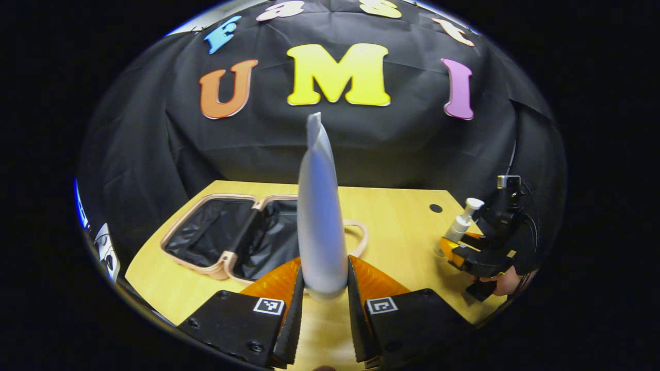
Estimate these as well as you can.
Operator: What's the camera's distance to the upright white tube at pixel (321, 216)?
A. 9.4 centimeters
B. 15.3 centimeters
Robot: A
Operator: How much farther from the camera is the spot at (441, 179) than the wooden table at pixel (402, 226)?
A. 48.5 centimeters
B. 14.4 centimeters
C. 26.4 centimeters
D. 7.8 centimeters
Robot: B
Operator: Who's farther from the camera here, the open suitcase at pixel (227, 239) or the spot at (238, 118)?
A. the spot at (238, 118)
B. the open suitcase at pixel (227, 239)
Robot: A
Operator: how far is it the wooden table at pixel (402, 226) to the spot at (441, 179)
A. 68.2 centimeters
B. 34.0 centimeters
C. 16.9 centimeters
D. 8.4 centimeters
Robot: B
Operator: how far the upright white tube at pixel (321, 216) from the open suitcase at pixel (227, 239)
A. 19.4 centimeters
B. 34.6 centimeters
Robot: B
